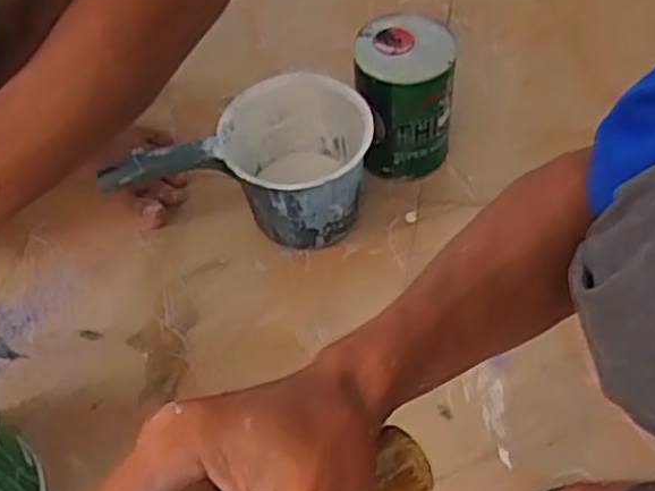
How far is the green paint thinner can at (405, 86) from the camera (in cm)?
79.9
